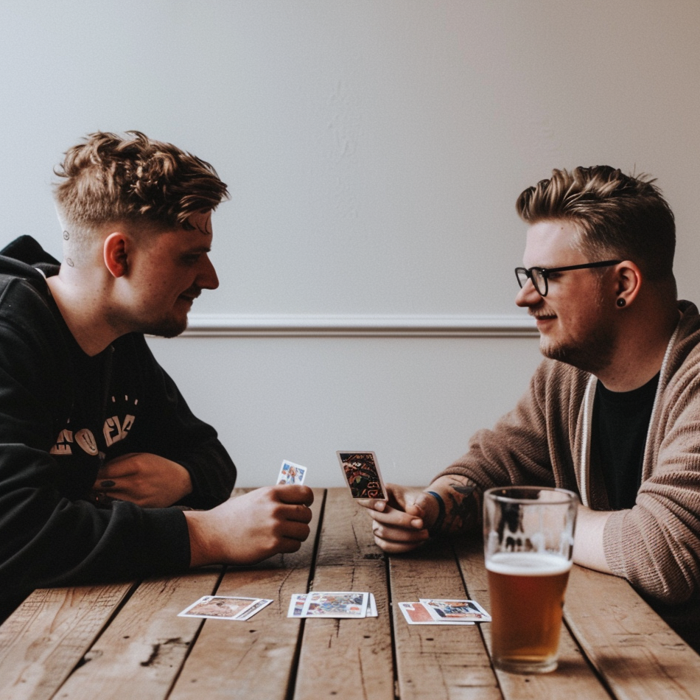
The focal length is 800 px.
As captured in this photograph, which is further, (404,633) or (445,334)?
(445,334)

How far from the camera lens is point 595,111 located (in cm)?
304

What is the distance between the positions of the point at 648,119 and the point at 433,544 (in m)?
2.14

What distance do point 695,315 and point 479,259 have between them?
1.37 meters

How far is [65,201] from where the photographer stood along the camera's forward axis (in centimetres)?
171

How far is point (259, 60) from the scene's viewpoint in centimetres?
301

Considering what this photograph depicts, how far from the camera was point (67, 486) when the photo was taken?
1658 millimetres

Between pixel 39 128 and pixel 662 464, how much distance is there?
2.57 m

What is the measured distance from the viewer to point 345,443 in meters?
3.09

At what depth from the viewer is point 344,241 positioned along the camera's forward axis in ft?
10.0

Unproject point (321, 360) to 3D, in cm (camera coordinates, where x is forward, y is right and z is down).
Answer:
(308, -11, 4)

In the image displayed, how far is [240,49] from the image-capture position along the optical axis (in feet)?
9.85

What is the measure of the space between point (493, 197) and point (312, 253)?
2.36 feet

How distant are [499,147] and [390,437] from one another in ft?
3.88

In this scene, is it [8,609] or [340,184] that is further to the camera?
[340,184]

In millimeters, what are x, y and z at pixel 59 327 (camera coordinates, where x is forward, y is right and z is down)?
(1571, -570, -44)

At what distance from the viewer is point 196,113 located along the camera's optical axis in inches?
119

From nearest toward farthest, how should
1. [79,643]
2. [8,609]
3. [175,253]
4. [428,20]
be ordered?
[79,643] → [8,609] → [175,253] → [428,20]

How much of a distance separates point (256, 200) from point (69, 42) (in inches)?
35.9

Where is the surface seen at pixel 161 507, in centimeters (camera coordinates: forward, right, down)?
(172, -40, 34)

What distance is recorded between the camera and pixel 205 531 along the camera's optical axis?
139 cm

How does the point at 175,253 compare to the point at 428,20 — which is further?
the point at 428,20

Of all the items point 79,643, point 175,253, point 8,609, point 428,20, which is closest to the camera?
point 79,643
